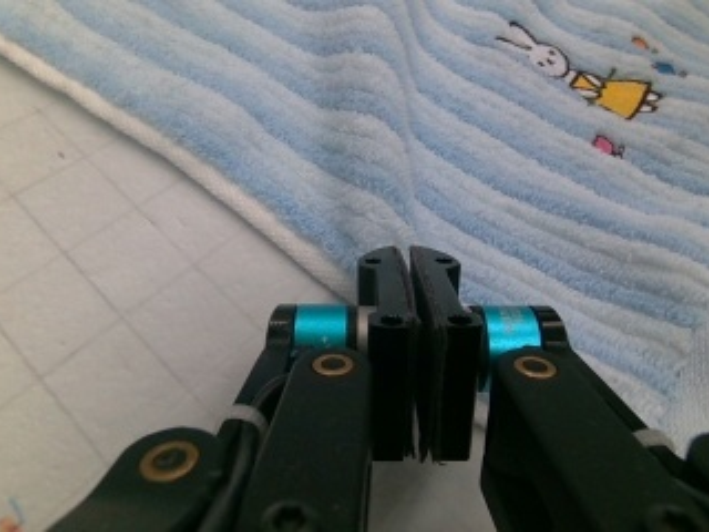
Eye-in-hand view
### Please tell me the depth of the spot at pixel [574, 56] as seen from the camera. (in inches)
7.2 inches from the camera.

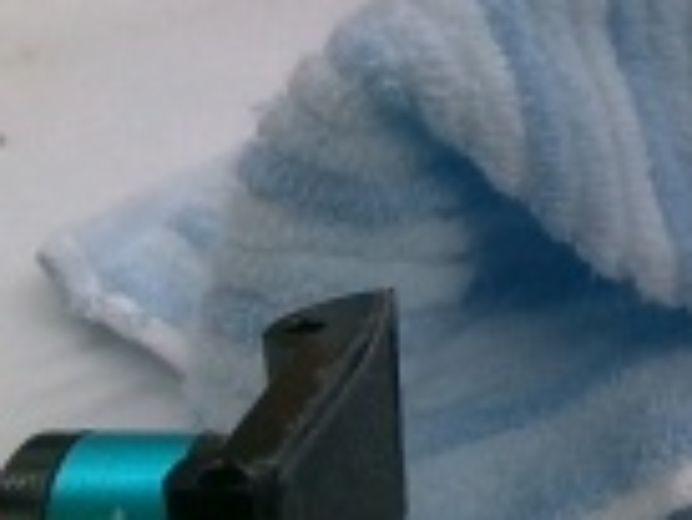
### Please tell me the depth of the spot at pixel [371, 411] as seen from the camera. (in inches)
3.5 inches from the camera.

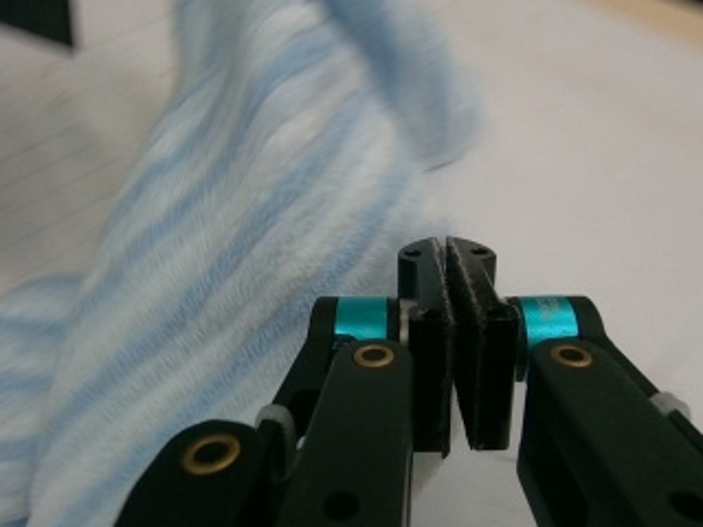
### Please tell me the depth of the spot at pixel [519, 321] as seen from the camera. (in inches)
3.1 inches from the camera.

